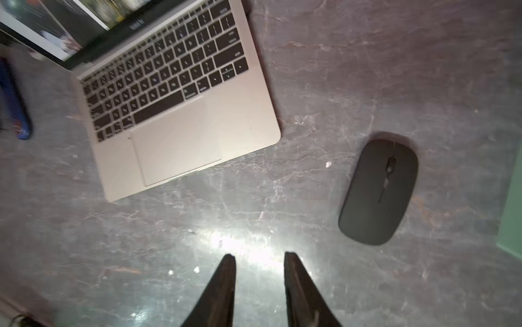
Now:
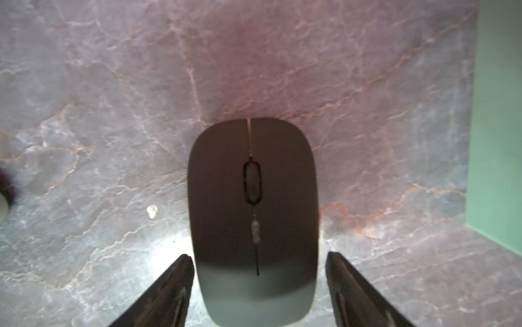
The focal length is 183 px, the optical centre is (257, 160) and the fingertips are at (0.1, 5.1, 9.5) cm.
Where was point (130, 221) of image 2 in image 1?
[317, 165]
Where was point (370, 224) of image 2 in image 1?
[434, 217]
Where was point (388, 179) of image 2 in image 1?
[452, 197]
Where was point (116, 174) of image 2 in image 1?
[322, 143]
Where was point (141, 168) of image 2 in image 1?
[333, 145]
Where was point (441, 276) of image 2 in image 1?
[473, 272]
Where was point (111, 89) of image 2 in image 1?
[338, 113]
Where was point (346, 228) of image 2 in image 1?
[419, 213]
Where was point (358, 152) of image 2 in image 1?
[438, 176]
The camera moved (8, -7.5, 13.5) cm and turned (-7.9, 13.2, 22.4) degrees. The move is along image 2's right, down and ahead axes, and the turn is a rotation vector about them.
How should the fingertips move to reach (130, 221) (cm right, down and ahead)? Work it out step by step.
Match in image 1: (317, 165)
Lens distortion: small
Without the rotation = (317, 165) rotated by (7.9, -13.2, -22.4) degrees = (267, 126)
Disparity in x = 267 − 130 = 137 px
Pixels from centre = 267 − 257 = 10 px
Depth = (focal length × move right − pixels from centre × move ahead) / disparity = (183 × 8 − 10 × 13.5) / 137 = (1464 − 135) / 137 = 1329 / 137 = 9.7 cm
Right of the camera ≈ -6.7 cm
Down from the camera ≈ 3.0 cm
Offset = (right, down, depth) − fingertips = (-6.7, 3.0, 9.7) − (0.1, 5.1, 9.5) = (-6.8, -2.1, 0.2) cm
If I closed now, would that point be between the fingertips? no
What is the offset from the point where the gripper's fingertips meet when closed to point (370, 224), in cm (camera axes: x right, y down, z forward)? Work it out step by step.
Match in image 1: (434, 217)
Lens distortion: small
Without the rotation = (434, 217) rotated by (7.9, -13.2, -22.4) degrees = (368, 132)
Disparity in y = 132 − 224 = -92 px
Pixels from centre = 132 − 160 = -28 px
Depth = (focal length × move down − pixels from centre × move ahead) / disparity = (183 × (-7.5) − (-28) × 13.5) / (-92) = (-1372.5 − (-378)) / (-92) = -994.5 / (-92) = 10.8 cm
Right of the camera ≈ 6.6 cm
Down from the camera ≈ 3.5 cm
Offset = (right, down, depth) − fingertips = (6.6, 3.5, 10.8) − (0.1, 5.1, 9.5) = (6.5, -1.6, 1.3) cm
If I closed now, would that point be between the fingertips? no
